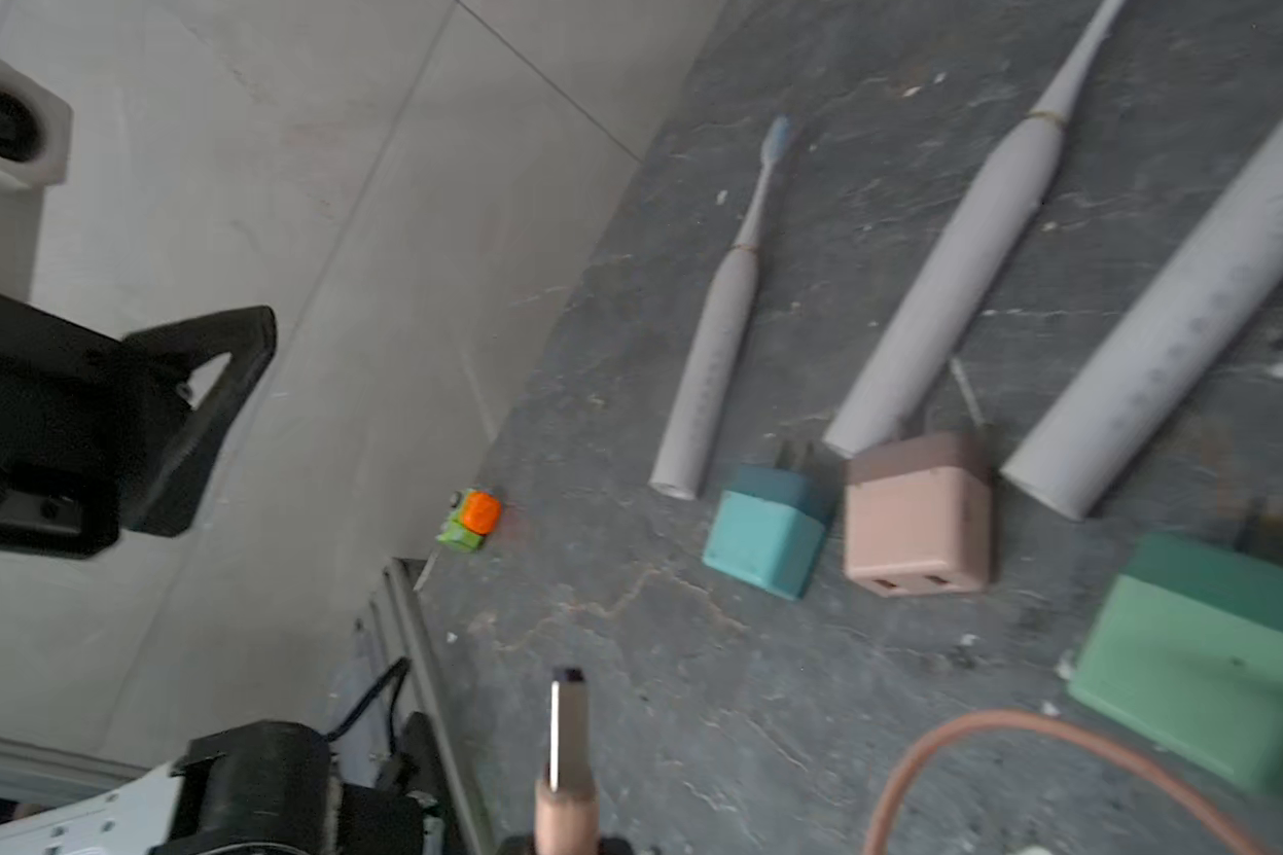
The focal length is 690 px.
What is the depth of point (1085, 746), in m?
0.186
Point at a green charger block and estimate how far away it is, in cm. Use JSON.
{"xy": [1228, 647], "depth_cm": 14.9}
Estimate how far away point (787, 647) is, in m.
0.276
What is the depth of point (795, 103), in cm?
41.0
